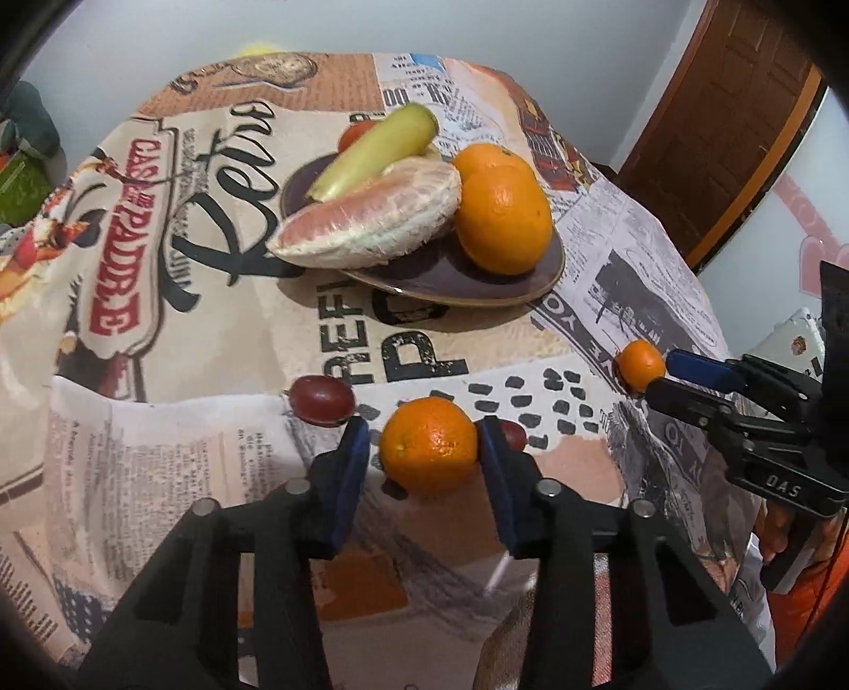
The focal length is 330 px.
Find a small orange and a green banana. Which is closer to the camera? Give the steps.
Small orange: at (428, 445), depth ≈ 10.6 cm
Green banana: at (371, 149), depth ≈ 16.4 cm
Compare the depths: 10.6 < 16.4
Closer to the camera: small orange
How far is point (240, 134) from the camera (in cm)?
22.5
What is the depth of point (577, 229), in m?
0.26
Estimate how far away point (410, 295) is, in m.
0.14
